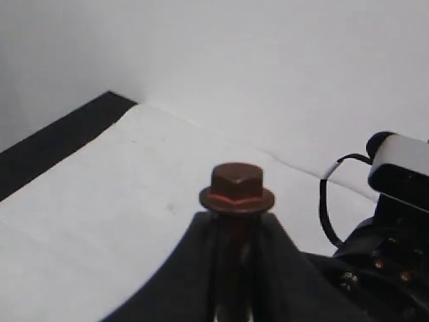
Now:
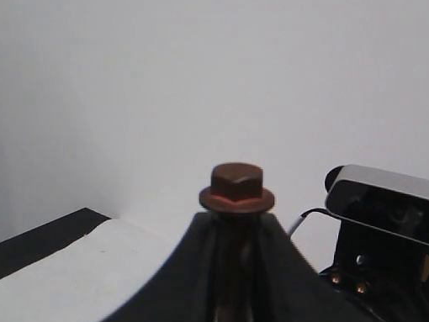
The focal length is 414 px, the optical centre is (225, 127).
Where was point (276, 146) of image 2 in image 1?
[319, 34]
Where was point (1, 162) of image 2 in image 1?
[11, 42]
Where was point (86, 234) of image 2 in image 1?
[113, 123]
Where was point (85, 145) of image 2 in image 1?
[99, 27]
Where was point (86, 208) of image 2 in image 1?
[109, 91]
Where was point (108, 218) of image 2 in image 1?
[134, 103]
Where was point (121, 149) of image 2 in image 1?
[140, 32]
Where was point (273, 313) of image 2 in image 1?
on the gripper
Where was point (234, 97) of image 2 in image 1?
out of view
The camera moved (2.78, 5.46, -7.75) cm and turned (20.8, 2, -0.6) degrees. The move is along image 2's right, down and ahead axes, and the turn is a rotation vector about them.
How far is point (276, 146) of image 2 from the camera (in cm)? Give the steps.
Match in image 1: (319, 34)
Lens distortion: small
Corrected for the turn = (319, 34) rotated by (-20.8, -2, 0.6) degrees = (303, 187)
Shift in y = 187 − 146 = 41 px
Pixels from centre = 187 − 127 = 60 px
Depth = (focal length × move down − pixels from centre × move ahead) / shift = (414 × 5.46 − 60 × (-7.75)) / 41 = (2260.44 − (-465)) / 41 = 2725.44 / 41 = 66.5 cm
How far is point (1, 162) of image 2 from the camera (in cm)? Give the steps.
Match in image 1: (11, 42)
Lens distortion: small
Corrected for the turn = (11, 42) rotated by (-20.8, -2, 0.6) degrees = (-6, 192)
Shift in y = 192 − 162 = 30 px
Pixels from centre = 192 − 127 = 65 px
Depth = (focal length × move down − pixels from centre × move ahead) / shift = (414 × 5.46 − 65 × (-7.75)) / 30 = (2260.44 − (-503.75)) / 30 = 2764.19 / 30 = 92.1 cm
